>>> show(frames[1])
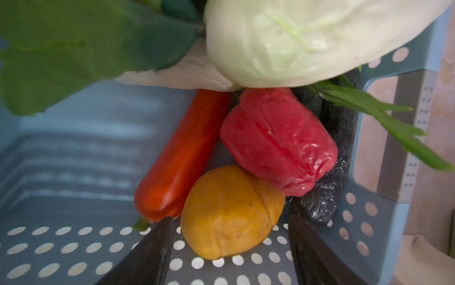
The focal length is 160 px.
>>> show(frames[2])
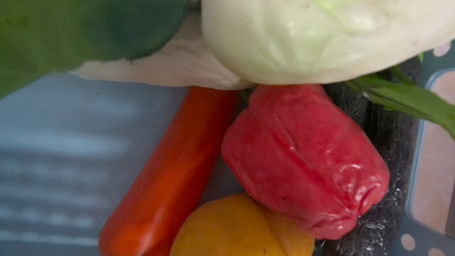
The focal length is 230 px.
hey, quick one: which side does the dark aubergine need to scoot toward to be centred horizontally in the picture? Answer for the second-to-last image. left
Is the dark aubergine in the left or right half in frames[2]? right
